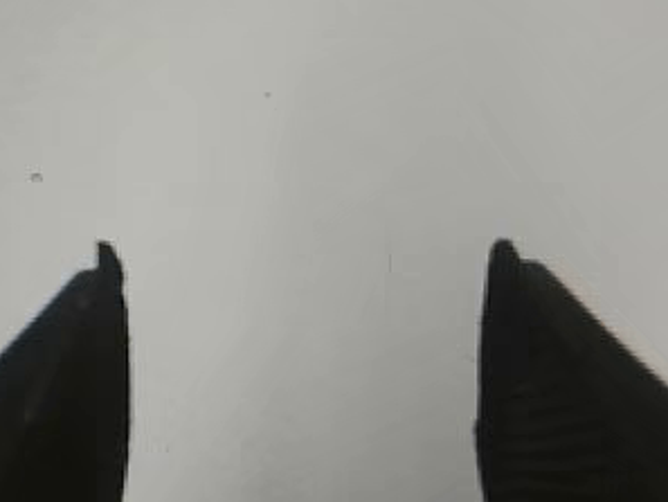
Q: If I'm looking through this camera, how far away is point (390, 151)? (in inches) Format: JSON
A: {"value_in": 15.4}
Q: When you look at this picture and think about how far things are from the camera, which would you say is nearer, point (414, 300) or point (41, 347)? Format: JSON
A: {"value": "point (41, 347)"}
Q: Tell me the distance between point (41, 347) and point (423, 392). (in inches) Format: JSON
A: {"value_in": 10.3}
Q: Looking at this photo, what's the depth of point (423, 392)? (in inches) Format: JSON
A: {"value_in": 13.9}
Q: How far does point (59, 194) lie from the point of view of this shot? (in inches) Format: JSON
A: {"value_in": 14.7}
